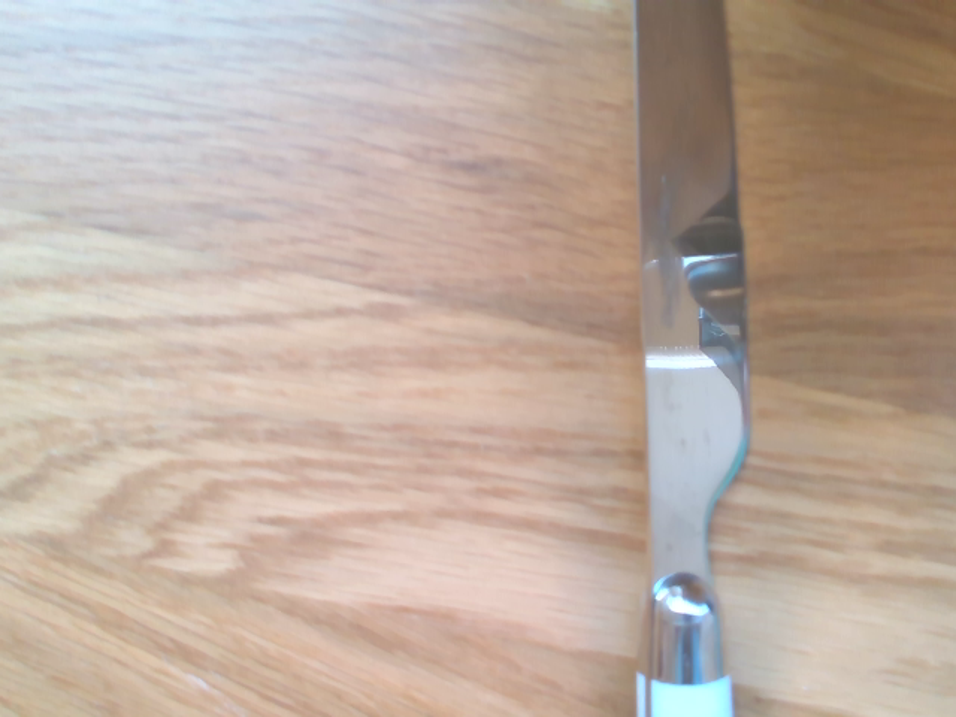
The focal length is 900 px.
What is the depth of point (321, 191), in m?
0.144
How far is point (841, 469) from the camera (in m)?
0.146
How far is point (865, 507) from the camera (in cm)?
14.6
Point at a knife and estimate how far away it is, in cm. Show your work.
Position in the image: (692, 238)
Opposite edges: (646, 358), (746, 358)
Span in pixels = 746 − 646 = 100 px
Physical span ≈ 1.6 cm
Depth = focal length × physical span / span in pixels = 900 × 1.6 / 100 = 14.4 cm
